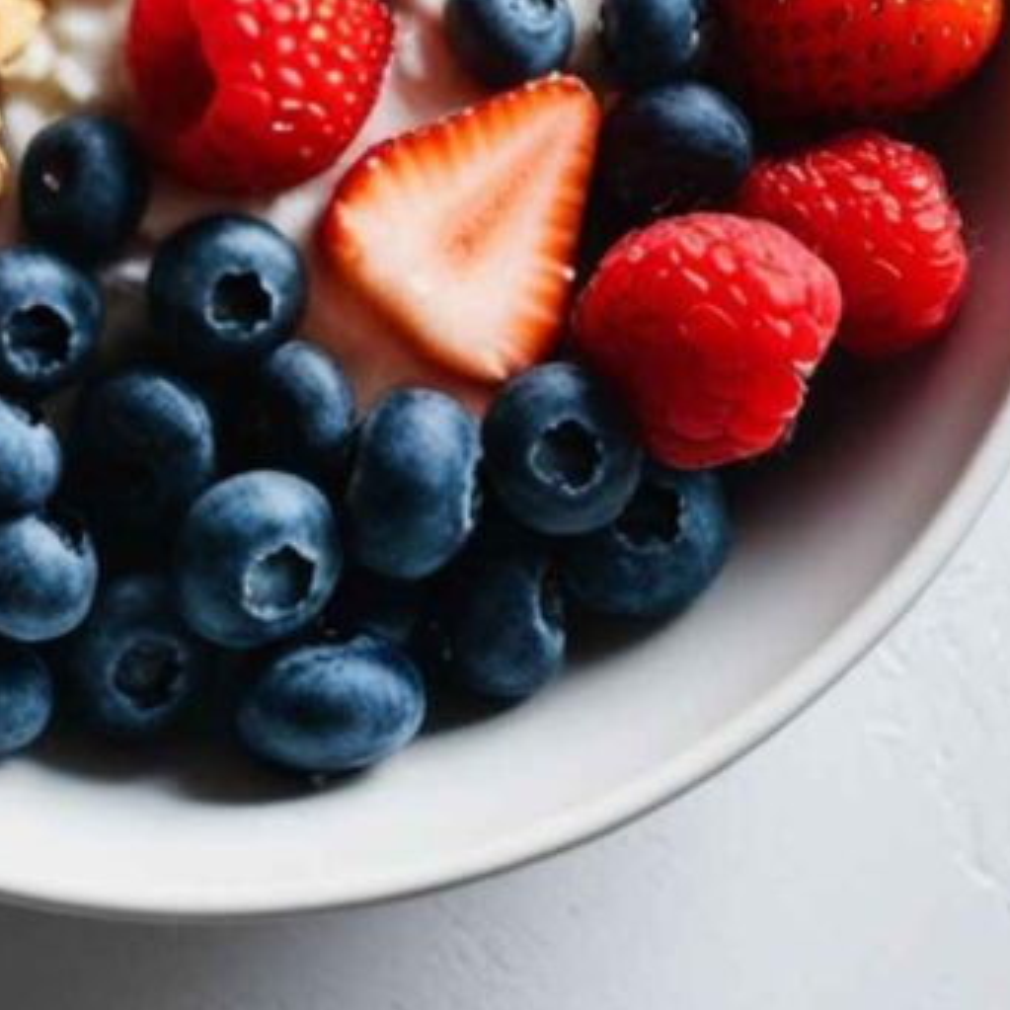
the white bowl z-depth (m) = 0.41
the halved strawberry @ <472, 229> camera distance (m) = 0.40
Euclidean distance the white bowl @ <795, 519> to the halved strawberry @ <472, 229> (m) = 0.04
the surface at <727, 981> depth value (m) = 0.45
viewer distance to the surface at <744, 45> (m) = 0.41
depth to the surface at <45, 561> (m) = 0.39
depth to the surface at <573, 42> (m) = 0.41
